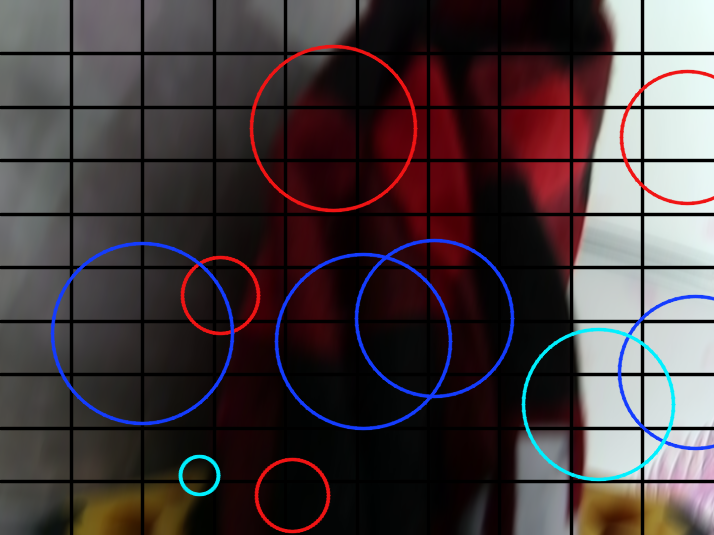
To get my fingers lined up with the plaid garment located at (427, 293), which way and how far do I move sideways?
0.5 cm to the right

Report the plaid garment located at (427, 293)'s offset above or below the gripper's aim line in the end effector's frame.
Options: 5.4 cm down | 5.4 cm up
5.4 cm up

